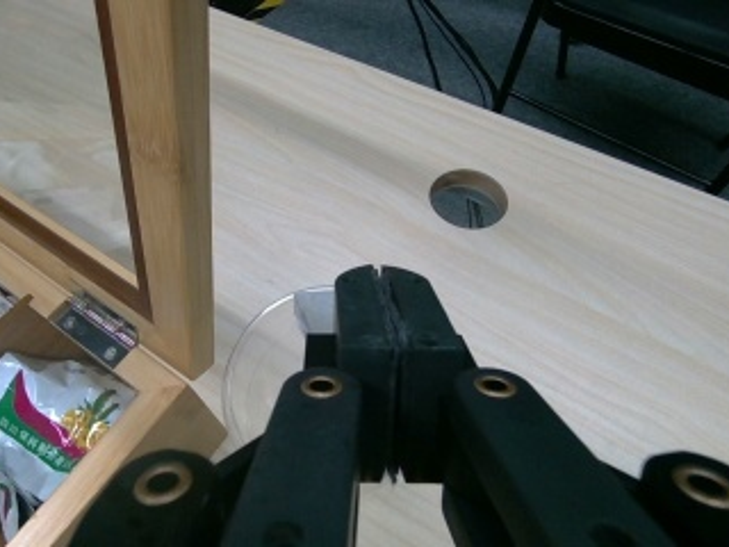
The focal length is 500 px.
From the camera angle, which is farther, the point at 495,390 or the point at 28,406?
the point at 28,406

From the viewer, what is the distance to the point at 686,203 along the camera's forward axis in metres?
0.329

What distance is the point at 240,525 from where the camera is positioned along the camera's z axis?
4.8 centimetres

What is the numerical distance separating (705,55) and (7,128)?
922mm

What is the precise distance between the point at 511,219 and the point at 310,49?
0.223 metres

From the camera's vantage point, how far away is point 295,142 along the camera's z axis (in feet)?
1.144

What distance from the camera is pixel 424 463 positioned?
0.080 m

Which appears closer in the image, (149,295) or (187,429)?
(149,295)

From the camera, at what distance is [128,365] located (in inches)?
7.10

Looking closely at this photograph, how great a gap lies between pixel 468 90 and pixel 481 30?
0.278m

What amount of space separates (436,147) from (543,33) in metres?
1.343

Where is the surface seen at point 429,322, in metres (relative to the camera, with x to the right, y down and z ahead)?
(0.011, 0.009, 0.087)

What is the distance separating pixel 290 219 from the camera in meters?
0.312

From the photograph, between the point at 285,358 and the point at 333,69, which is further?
the point at 333,69

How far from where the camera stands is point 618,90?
1.327m

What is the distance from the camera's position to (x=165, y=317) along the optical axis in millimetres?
165

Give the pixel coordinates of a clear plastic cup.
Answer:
(256, 347)

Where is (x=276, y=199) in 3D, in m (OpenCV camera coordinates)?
(-0.058, -0.048, 0.321)
